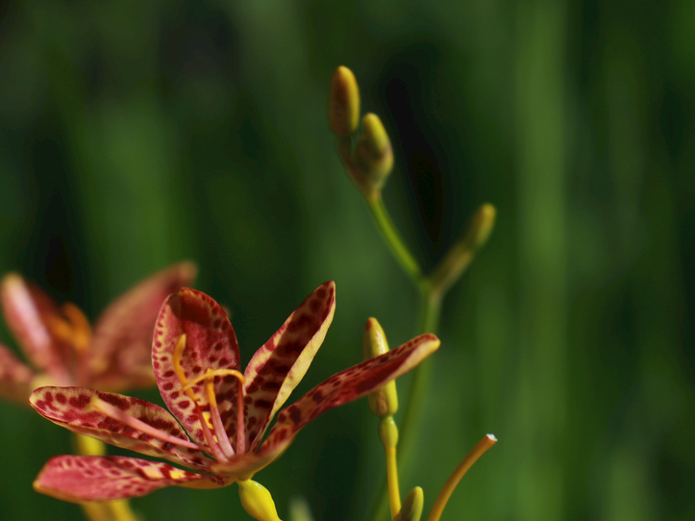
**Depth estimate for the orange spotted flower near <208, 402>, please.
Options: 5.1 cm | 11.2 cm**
11.2 cm

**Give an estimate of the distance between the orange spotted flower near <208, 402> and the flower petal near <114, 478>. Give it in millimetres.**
18 mm

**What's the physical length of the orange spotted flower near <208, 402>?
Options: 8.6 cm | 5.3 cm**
5.3 cm

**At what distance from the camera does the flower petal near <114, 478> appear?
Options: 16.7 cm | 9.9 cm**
9.9 cm

